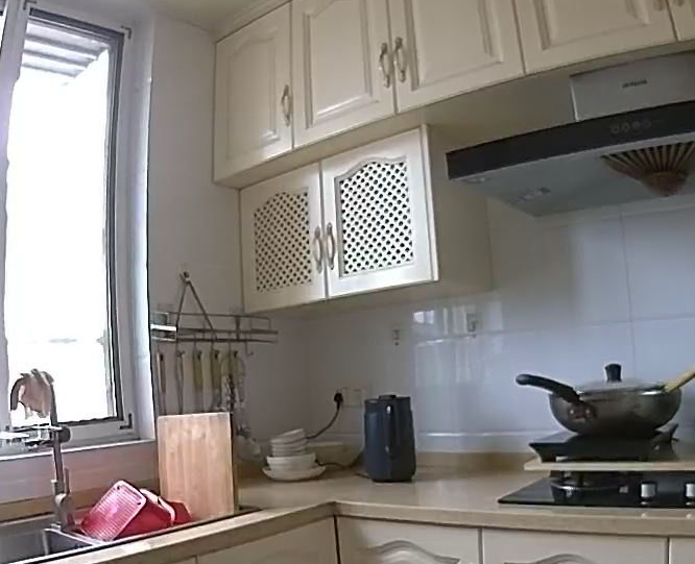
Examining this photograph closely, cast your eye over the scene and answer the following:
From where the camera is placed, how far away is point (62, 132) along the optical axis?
191.6cm

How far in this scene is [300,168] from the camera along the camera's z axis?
2.149m

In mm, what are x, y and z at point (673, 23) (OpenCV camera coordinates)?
(715, -619, 1303)

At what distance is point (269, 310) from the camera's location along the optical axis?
2150mm

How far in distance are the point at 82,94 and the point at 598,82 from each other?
1.549 meters

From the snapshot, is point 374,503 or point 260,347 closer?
point 374,503

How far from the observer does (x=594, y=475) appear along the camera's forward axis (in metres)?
1.293

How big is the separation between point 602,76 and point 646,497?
960 mm

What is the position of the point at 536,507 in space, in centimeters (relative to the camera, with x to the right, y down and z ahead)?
(40.4, 47.6, 131.9)

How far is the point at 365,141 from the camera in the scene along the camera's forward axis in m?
1.956

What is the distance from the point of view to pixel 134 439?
5.864ft

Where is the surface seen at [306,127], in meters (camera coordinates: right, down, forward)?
(-0.129, -0.475, 1.998)

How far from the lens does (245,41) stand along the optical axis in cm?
226.6

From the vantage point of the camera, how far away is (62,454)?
58.81 inches

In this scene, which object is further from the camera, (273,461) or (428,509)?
(273,461)

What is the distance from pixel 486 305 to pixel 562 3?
3.062 ft

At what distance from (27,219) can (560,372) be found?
5.249ft

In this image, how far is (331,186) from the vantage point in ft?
6.736

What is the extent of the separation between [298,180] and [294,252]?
238 mm

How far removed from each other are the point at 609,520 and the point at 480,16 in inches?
50.45
